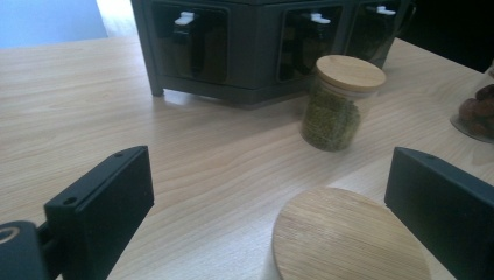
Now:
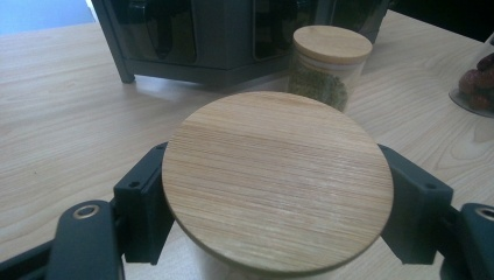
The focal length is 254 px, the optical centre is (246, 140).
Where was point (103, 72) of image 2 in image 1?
[133, 85]
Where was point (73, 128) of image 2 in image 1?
[112, 136]
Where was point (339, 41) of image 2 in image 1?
[357, 71]
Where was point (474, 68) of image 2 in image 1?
[473, 97]
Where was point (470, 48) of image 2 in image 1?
[468, 77]
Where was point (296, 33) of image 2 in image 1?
[318, 62]
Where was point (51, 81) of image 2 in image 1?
[87, 91]
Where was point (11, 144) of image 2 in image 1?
[57, 148]
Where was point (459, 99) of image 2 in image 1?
[459, 125]
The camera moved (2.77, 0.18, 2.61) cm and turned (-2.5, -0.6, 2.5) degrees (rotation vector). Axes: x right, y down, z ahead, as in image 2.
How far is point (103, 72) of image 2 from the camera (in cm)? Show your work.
Match in image 1: (133, 85)
Lens distortion: small
With the camera's turn undone = (133, 85) rotated by (2.5, 0.6, -2.5) degrees = (133, 79)
Shift in x = 133 - 103 = 30 px
Pixels from centre = 133 - 246 = -113 px
Depth = (focal length · move right - pixels from centre · move ahead) / shift = (254 · 2.77 - (-113) · 2.61) / 30 = (703.58 - (-294.93)) / 30 = 998.51 / 30 = 33.3 cm
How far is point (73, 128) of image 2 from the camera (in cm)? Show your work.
Match in image 1: (112, 136)
Lens distortion: small
With the camera's turn undone = (112, 136) rotated by (2.5, 0.6, -2.5) degrees = (115, 131)
Shift in x = 115 - 73 = 42 px
Pixels from centre = 115 - 246 = -131 px
Depth = (focal length · move right - pixels from centre · move ahead) / shift = (254 · 2.77 - (-131) · 2.61) / 42 = (703.58 - (-341.91)) / 42 = 1045.49 / 42 = 24.9 cm
